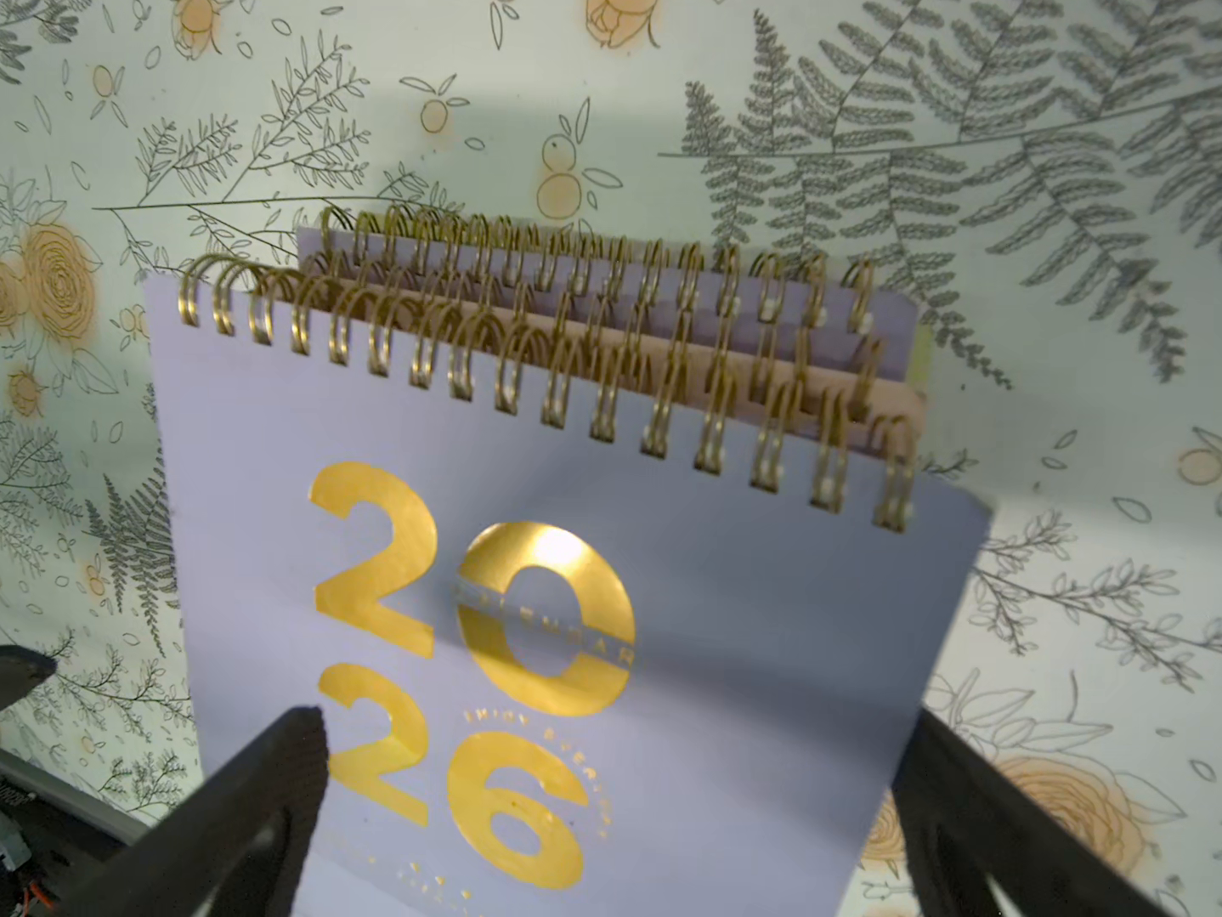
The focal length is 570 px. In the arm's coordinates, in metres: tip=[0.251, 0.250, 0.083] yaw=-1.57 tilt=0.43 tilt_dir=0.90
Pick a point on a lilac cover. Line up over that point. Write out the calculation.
Lilac cover: at (794, 610)
Spot straight below the gripper: (611, 710)
Error right in the picture: about 0.029 m
Error up in the picture: about 0.025 m
Picture right, in the arm's axes = (cos(yaw), sin(yaw)) = (cos(-1.57), sin(-1.57)) = (0.001, -1.000)
Picture up, in the arm's axes = (-sin(yaw), cos(yaw)) = (1.000, 0.001)
Move = error right * picture right + error up * picture up = 0.029 * (0.001, -1.000) + 0.025 * (1.000, 0.001) = (0.025, -0.029) m
Target = tip + move = (0.251, 0.250) + (0.025, -0.029) = (0.276, 0.221) m
Distance to move = sqrt(0.025^2 + (-0.029)^2) = 0.038 m
Lined up already (within 0.02 m)? 0.038 >= 0.02, so no
